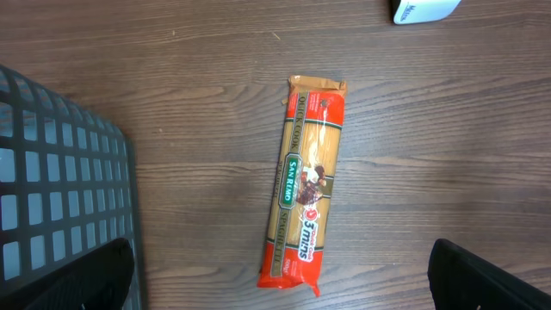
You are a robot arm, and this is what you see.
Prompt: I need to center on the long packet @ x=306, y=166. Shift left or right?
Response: Right.

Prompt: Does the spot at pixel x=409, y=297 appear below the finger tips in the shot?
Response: Yes.

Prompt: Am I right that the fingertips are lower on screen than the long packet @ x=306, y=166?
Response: Yes.

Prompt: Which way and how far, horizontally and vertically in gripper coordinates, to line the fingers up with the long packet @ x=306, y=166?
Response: Right 0.044 meters, down 0.119 meters.

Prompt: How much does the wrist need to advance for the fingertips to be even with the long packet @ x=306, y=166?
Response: 0.284 meters.

